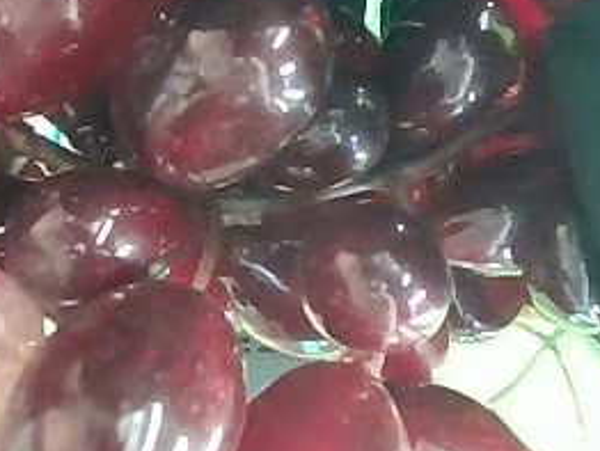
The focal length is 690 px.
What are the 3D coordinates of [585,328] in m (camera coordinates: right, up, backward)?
(0.037, -0.013, -0.094)

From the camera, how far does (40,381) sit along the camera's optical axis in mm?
67

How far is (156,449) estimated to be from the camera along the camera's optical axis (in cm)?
6.3

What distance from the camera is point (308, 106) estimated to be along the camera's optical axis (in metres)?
0.072

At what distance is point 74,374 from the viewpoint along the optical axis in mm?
65

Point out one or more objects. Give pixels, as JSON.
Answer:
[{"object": "grapes", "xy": [159, 271]}]

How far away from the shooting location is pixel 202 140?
72 millimetres

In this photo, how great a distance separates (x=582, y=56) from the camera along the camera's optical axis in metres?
0.072

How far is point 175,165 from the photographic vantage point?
2.91 inches

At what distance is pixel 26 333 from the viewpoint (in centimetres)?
7.5
